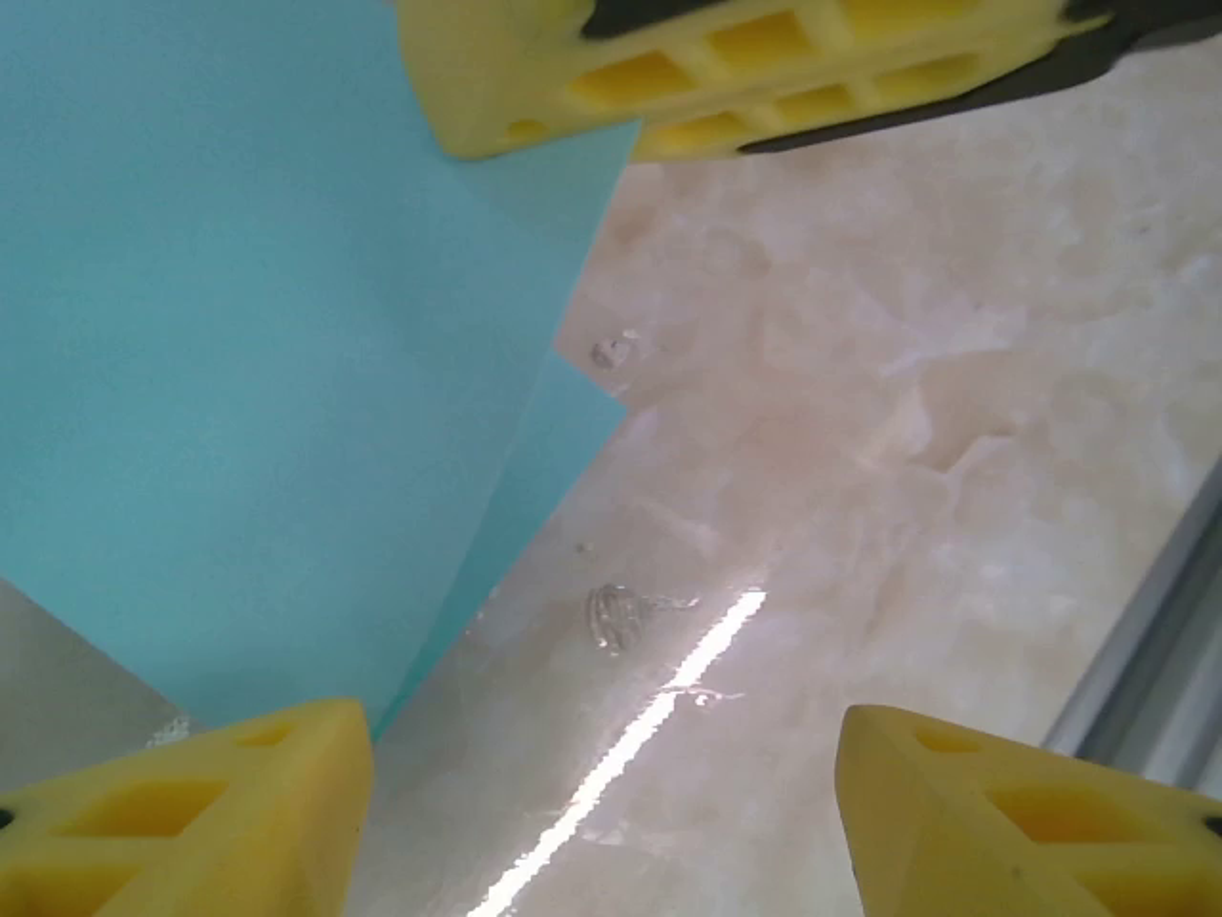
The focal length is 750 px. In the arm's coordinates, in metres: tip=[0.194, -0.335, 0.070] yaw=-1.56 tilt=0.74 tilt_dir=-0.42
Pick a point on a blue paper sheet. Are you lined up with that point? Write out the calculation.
Blue paper sheet: pixel (277, 316)
Going straight down, the gripper lands at: (496, 696)
Gap right in the picture ≈ -0.042 m
Gap up in the picture ≈ 0.052 m
Picture right, in the arm's axes = (cos(yaw), sin(yaw)) = (cos(-1.56), sin(-1.56)) = (0.011, -1.000)
Picture up, in the arm's axes = (-sin(yaw), cos(yaw)) = (1.000, 0.011)
Move = gap right * picture right + gap up * picture up = -0.042 * (0.011, -1.000) + 0.052 * (1.000, 0.011) = (0.052, 0.043) m
New position = tip + move = (0.194, -0.335) + (0.052, 0.043) = (0.246, -0.292) m
Distance to move = sqrt(0.052^2 + 0.043^2) = 0.067 m
Lined up (within 0.02 m)? 0.067 >= 0.02, so no
